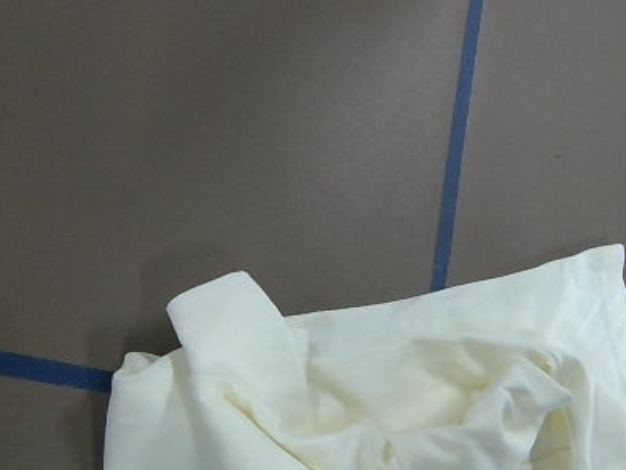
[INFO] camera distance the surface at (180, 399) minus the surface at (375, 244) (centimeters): -7.9
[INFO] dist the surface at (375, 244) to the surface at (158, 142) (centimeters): 12.7
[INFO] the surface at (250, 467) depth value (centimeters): 31.1
